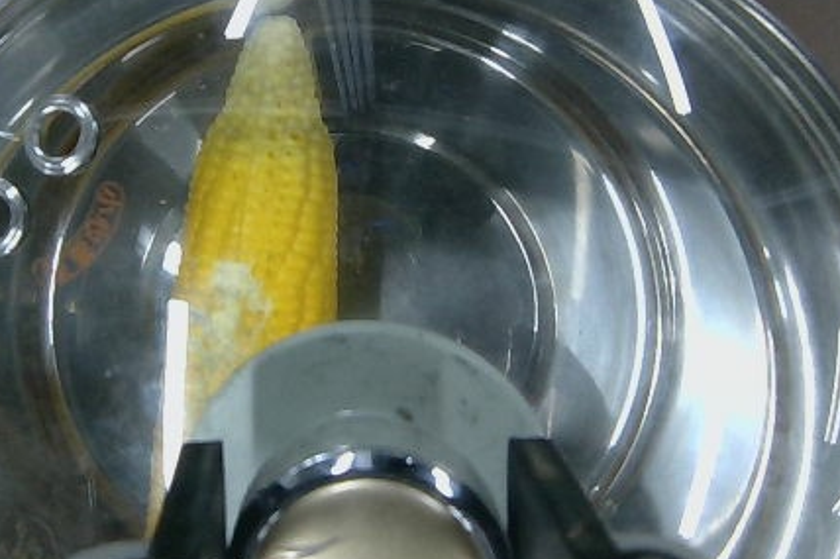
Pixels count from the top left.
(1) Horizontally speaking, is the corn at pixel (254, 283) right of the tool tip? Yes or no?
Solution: no
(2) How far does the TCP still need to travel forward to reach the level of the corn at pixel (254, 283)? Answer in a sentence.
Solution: Depth-wise, along the approach, the corn at pixel (254, 283) lies in front of the fingers by 3.2 inches.
